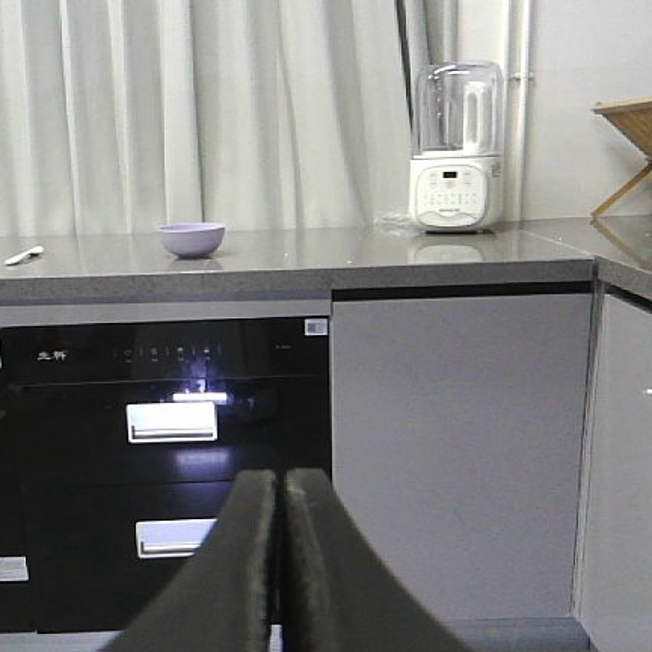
> After exchanging the two side halves of this picture, would the right half contain the white blender? Answer in JSON.
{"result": "no"}
> Is the bowl at (x=184, y=240) closer to the image's right edge than to its left edge? Answer in JSON.
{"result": "no"}
